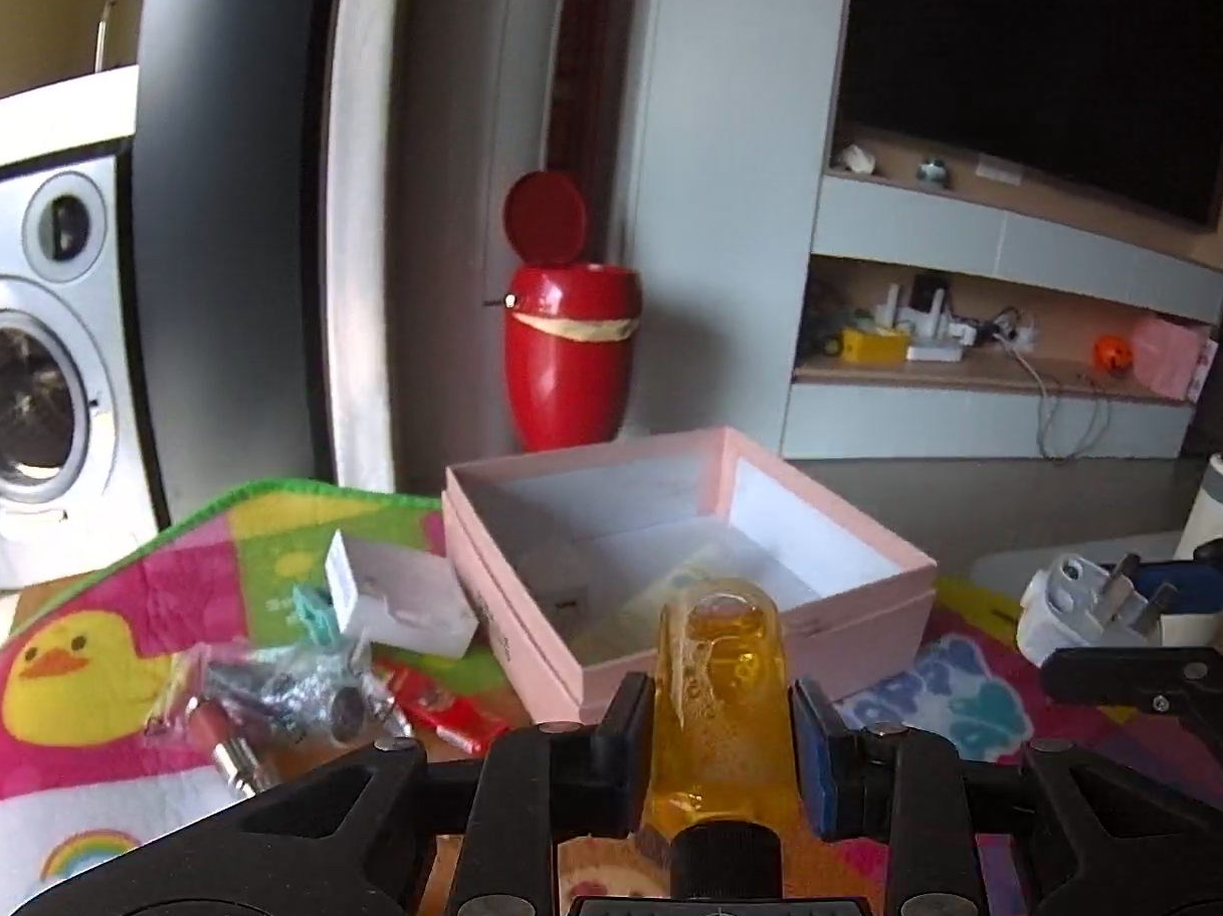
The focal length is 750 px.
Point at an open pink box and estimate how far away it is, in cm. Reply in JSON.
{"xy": [715, 544], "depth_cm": 49.4}
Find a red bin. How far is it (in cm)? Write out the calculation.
Position in the image: (569, 354)
Edges: (503, 311), (640, 311)
Size in the image = 640 - 503 = 137 px
Physical size ≈ 24.3 cm
Distance = focal length · physical size / size in the image = 750 · 24.3 / 137 = 133.0 cm
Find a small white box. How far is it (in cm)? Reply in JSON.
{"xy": [393, 600], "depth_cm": 33.0}
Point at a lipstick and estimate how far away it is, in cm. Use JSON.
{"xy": [222, 740], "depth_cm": 26.2}
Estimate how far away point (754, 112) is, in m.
1.552
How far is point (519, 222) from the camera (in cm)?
131.5
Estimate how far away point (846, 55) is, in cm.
161.2
